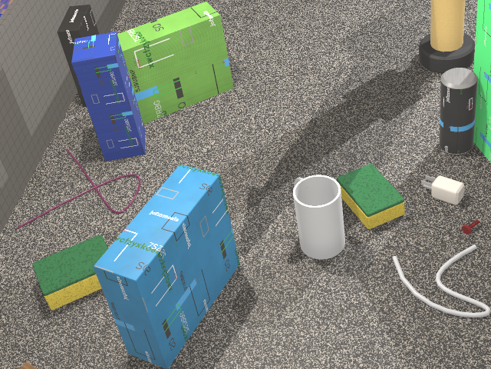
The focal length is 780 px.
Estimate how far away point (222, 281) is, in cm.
108.6
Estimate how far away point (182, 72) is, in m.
1.391
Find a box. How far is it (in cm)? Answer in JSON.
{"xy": [169, 264], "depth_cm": 95.0}
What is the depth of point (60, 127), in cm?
144.7
